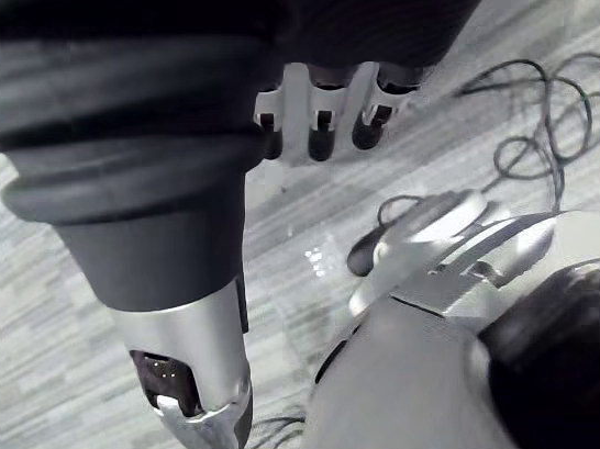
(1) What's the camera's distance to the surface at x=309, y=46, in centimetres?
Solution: Approximately 7.9 centimetres.
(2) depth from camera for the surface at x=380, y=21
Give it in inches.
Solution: Maybe 3.1 inches.
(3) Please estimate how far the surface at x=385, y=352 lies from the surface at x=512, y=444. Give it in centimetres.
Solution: About 4.4 centimetres, straight-line.
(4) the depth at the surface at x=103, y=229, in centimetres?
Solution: Its depth is about 5.5 centimetres.
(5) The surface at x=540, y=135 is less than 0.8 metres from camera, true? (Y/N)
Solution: Y
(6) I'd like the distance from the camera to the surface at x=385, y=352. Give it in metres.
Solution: Roughly 0.125 metres from the viewpoint.
